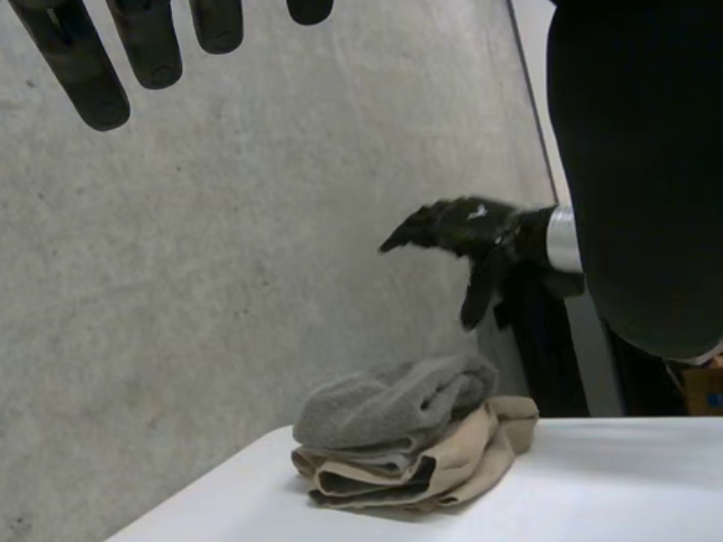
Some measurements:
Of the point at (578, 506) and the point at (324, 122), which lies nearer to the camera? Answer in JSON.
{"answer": "point at (578, 506)"}

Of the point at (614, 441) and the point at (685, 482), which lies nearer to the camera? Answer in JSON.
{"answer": "point at (685, 482)"}

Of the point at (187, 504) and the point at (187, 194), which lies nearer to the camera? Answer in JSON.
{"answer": "point at (187, 504)"}

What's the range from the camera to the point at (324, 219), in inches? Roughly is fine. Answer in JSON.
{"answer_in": 48}

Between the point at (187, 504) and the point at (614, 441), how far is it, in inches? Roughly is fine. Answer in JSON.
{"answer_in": 21}

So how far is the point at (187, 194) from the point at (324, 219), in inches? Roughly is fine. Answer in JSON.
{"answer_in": 14}

